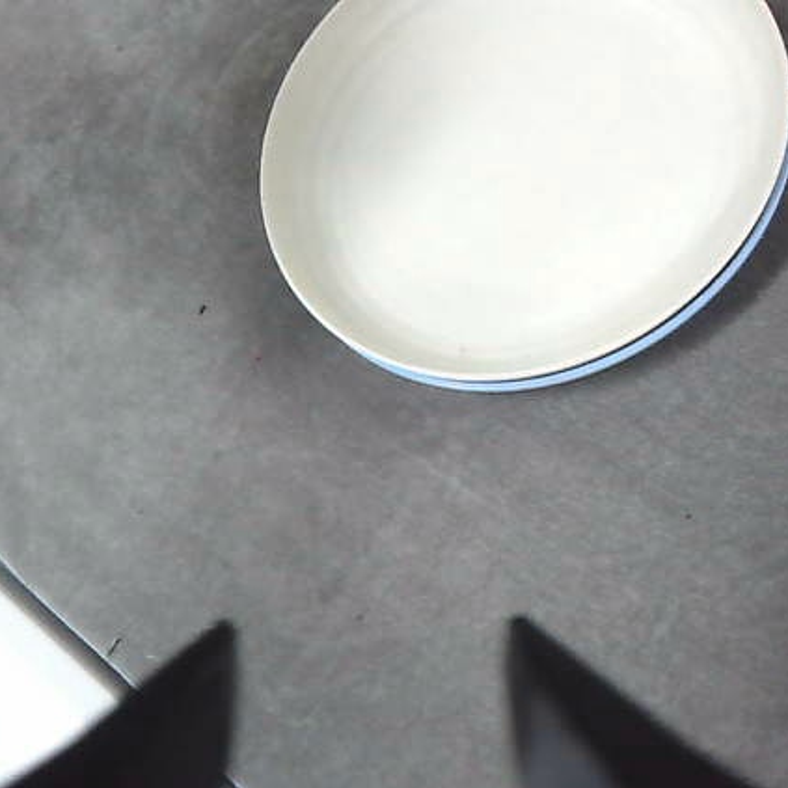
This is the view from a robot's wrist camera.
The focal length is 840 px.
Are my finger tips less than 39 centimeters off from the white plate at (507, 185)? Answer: Yes.
